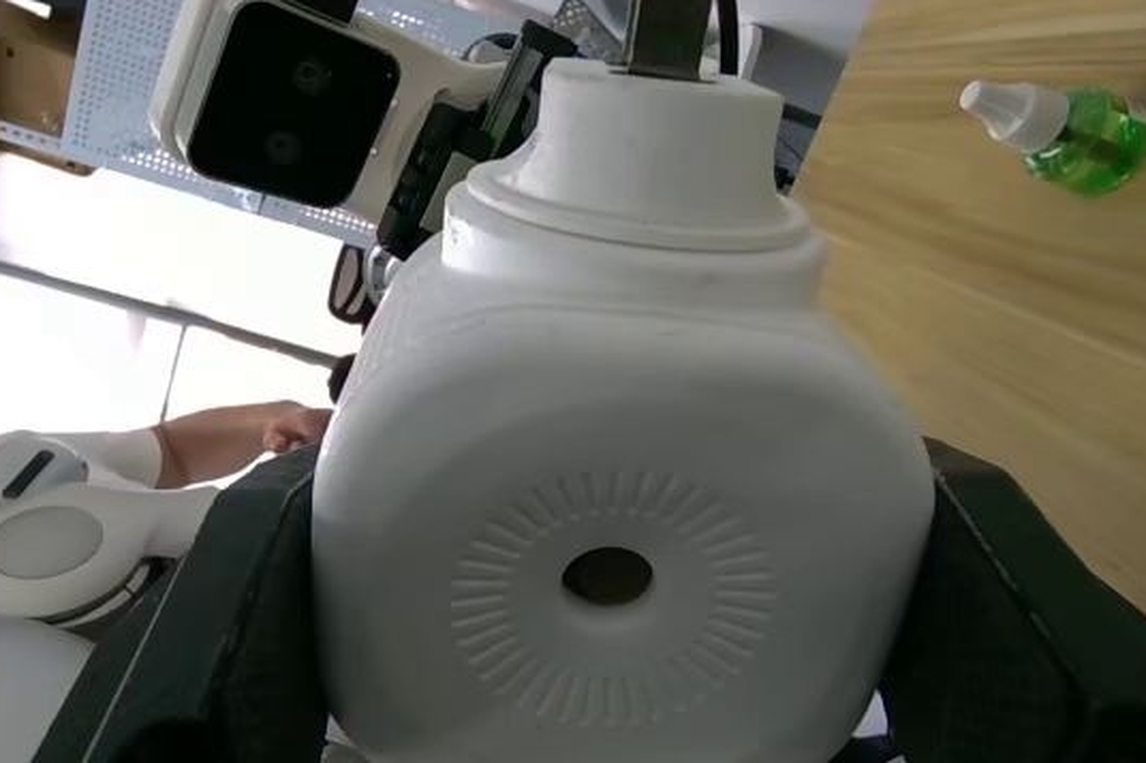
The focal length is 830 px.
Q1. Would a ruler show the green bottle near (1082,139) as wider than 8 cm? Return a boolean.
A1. false

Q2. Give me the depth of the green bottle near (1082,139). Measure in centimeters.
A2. The depth is 36.6 cm.

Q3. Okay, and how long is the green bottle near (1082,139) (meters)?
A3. Roughly 0.082 m at its longest.

